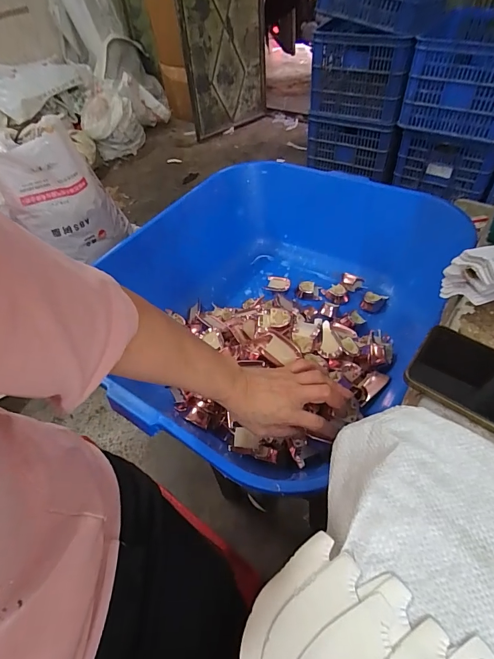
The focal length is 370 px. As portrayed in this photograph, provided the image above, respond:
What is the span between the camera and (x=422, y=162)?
1.748m

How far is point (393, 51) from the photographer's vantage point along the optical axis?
1545 millimetres

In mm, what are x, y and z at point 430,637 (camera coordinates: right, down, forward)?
(107, 180, 217)

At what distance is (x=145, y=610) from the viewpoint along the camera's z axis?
36.8 cm

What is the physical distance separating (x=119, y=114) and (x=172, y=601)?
2264 mm

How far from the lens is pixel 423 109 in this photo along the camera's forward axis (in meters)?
1.598

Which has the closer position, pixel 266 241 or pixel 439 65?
pixel 266 241

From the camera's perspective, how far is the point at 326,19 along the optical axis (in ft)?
5.467

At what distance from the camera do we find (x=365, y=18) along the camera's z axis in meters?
1.624

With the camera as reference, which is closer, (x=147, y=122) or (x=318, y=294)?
(x=318, y=294)

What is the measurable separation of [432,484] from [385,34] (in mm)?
1889

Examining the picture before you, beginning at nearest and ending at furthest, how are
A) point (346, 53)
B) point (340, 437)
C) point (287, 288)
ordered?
point (340, 437) → point (287, 288) → point (346, 53)

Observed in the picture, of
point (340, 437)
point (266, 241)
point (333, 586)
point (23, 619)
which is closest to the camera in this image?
point (23, 619)

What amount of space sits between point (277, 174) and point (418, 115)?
3.984 ft

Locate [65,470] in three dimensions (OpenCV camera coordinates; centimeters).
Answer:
(-14.0, 10.9, 28.9)

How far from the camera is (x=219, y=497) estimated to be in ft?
3.143

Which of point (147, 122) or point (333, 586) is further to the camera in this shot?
point (147, 122)

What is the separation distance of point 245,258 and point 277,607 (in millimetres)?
702

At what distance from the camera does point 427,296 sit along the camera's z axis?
68.8 cm

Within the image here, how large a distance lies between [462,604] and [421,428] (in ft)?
0.375

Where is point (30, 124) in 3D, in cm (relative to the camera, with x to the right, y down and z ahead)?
(-117.3, -111.3, 202.1)

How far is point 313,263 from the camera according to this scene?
2.694 feet

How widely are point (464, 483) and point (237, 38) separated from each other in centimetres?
258.7
